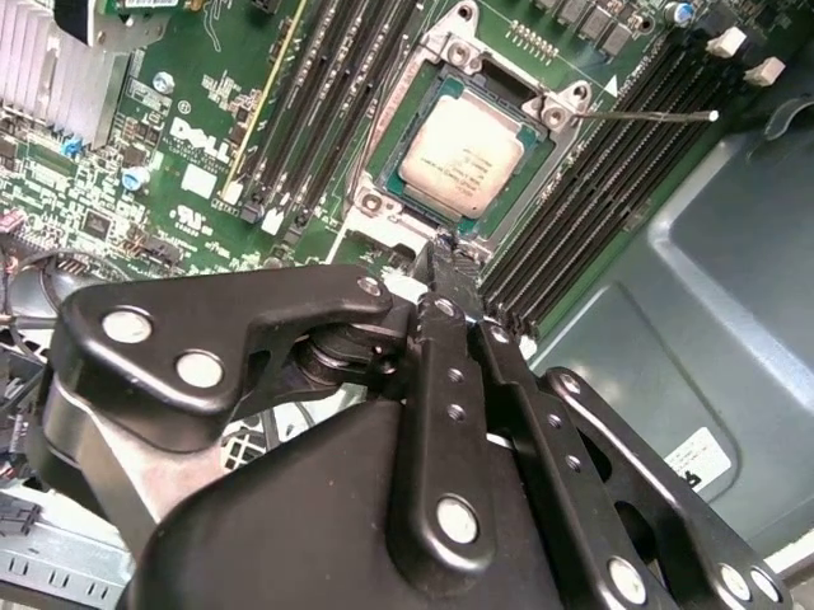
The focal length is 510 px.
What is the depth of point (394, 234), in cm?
22.4
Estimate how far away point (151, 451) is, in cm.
6.6
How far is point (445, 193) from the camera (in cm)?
21.7
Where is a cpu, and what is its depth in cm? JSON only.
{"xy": [459, 155], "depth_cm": 20.9}
